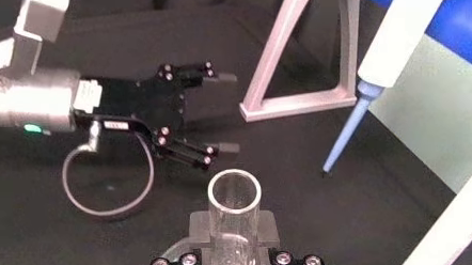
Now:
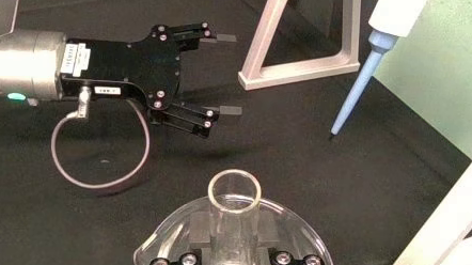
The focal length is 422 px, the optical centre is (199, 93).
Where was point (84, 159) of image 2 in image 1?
[92, 186]
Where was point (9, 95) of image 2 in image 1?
[25, 126]
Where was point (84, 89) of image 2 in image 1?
[95, 123]
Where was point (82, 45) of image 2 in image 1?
[95, 82]
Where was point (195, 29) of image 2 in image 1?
[199, 68]
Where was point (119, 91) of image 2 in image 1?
[126, 126]
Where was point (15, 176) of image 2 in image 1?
[27, 200]
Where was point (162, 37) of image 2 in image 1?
[168, 76]
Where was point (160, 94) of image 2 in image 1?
[164, 131]
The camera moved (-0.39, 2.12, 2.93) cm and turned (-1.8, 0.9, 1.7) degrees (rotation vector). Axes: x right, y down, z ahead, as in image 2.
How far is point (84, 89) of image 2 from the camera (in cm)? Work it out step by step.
In image 1: (95, 123)
Lens distortion: small
Corrected for the turn = (95, 123) rotated by (1.8, -0.9, -1.7) degrees = (89, 113)
Disparity in y = 113 − 89 = 24 px
Pixels from centre = 113 − 93 = 20 px
Depth = (focal length × move down − pixels from centre × move ahead) ÷ disparity = (422 × 2.12 − 20 × 2.93) ÷ 24 = (894.64 − 58.6) ÷ 24 = 836.04 ÷ 24 = 34.8 cm
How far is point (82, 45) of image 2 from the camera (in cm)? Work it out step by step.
In image 1: (95, 82)
Lens distortion: small
Corrected for the turn = (95, 82) rotated by (1.8, -0.9, -1.7) degrees = (87, 72)
Disparity in y = 72 − 45 = 27 px
Pixels from centre = 72 − 93 = -21 px
Depth = (focal length × move down − pixels from centre × move ahead) ÷ disparity = (422 × 2.12 − (-21) × 2.93) ÷ 27 = (894.64 − (-61.53)) ÷ 27 = 956.17 ÷ 27 = 35.4 cm
